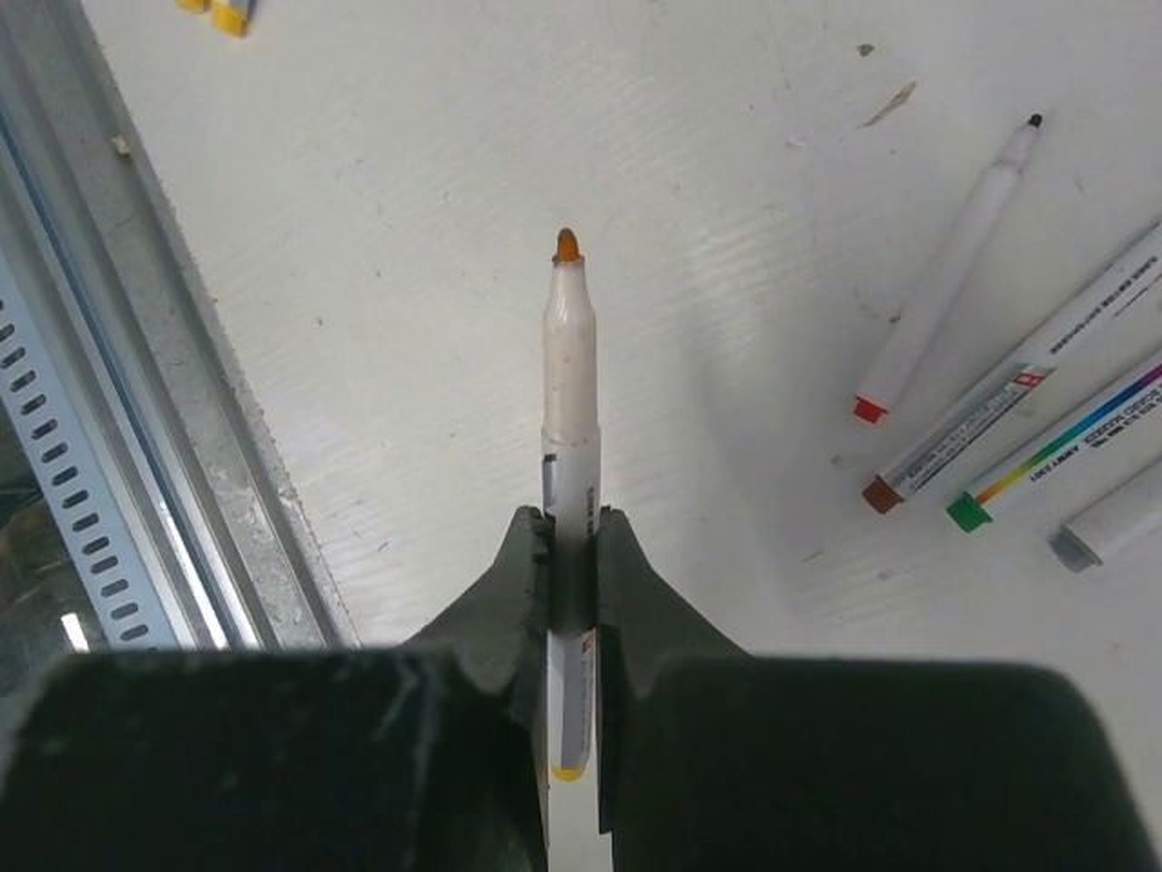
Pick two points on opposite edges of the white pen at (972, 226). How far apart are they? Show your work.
True size ≈ 8.6 cm
Opposite edges: (866, 418), (1035, 115)
Apparent size = sqrt((1035 - 866)^2 + (418 - 115)^2) = 347 px
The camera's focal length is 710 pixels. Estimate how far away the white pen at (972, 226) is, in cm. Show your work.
Depth = focal length * true size / apparent size = 710 * 8.6 / 347 = 17.6 cm
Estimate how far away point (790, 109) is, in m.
0.196
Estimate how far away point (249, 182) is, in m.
0.250
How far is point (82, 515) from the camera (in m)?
0.302
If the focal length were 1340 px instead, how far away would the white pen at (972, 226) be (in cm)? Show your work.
Depth = focal length * true size / apparent size = 1340 * 8.6 / 347 = 33.2 cm
